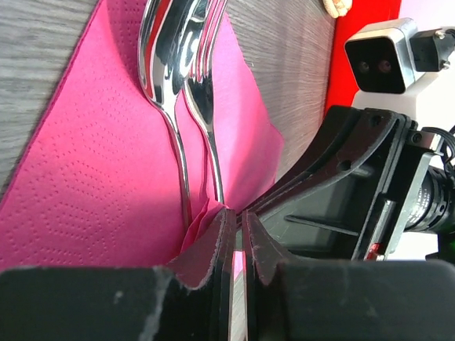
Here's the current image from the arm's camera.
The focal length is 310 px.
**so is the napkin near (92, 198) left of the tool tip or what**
Yes.

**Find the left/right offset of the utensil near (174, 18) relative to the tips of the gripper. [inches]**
0.7 left

